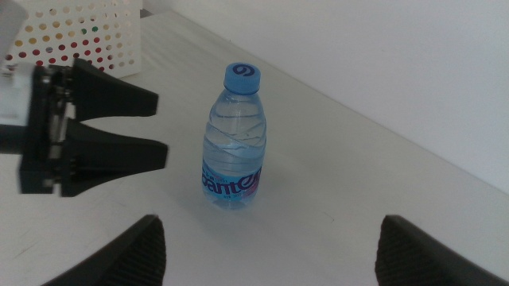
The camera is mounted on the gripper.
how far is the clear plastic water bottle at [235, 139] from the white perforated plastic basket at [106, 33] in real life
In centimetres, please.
~28.3 cm
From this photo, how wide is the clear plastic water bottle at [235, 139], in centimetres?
~6.0 cm
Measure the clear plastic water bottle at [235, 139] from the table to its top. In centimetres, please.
~16.1 cm
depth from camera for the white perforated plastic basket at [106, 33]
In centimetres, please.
~49.4 cm
